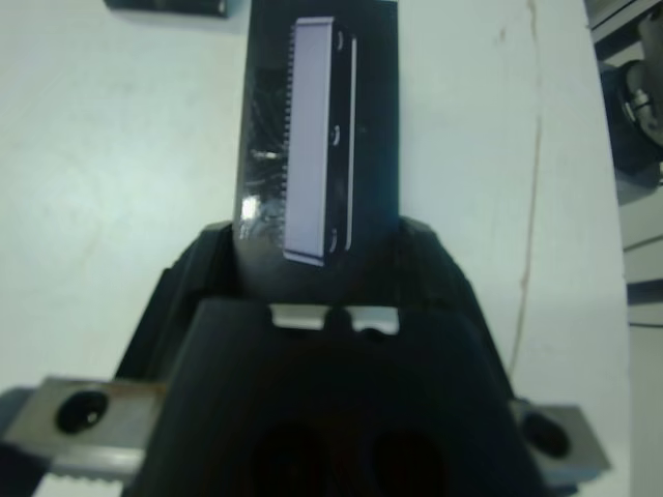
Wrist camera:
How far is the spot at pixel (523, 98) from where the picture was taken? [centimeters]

about 15.3 cm

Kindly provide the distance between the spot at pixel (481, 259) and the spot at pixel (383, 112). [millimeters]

about 80 mm

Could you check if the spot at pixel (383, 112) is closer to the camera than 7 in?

yes

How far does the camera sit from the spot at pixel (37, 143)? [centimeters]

about 11.3 cm

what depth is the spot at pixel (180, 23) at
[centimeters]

about 12.8 cm

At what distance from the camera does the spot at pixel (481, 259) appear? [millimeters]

about 137 mm

